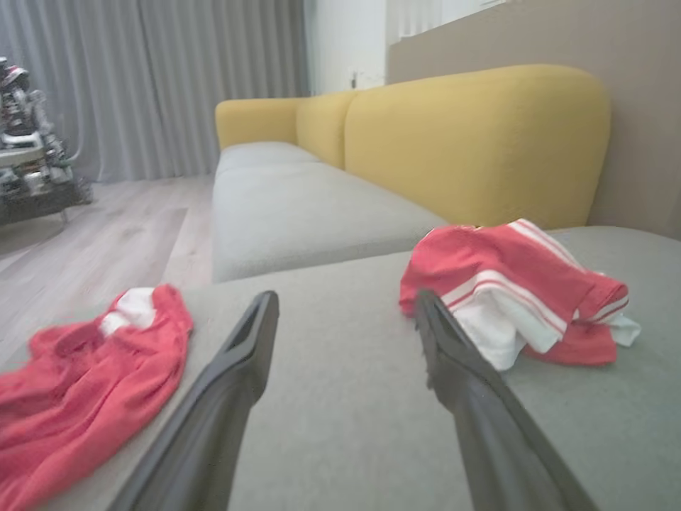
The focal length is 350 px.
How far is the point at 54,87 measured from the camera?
2.80m

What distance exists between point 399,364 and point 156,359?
0.22 meters

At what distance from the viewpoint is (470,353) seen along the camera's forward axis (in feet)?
0.26

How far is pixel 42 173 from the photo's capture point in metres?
2.20

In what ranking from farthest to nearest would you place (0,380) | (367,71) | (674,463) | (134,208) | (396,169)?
(134,208), (367,71), (396,169), (0,380), (674,463)

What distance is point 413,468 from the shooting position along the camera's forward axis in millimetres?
241

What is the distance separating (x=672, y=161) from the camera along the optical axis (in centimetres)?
62.7

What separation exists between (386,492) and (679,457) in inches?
8.57

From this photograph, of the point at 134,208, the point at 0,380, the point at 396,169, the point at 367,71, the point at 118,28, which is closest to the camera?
the point at 0,380

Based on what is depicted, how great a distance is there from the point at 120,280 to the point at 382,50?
1.63 m

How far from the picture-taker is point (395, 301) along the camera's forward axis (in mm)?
422

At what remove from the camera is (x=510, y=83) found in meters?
0.69

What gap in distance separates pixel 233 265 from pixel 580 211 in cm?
76.7

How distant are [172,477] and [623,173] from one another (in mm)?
931

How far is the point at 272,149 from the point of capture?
2004mm

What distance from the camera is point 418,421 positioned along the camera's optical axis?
0.27 metres

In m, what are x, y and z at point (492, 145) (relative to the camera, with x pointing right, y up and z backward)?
(0.314, 0.227, -0.710)

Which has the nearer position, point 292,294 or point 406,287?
point 406,287

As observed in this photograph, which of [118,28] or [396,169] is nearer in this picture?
[396,169]

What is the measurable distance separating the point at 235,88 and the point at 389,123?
8.502ft

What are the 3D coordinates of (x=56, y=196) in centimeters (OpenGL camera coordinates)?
(-186.0, 38.7, -221.7)

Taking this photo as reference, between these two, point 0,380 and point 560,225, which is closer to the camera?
point 0,380

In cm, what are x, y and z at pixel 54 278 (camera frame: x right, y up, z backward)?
(-115.8, -9.4, -138.4)
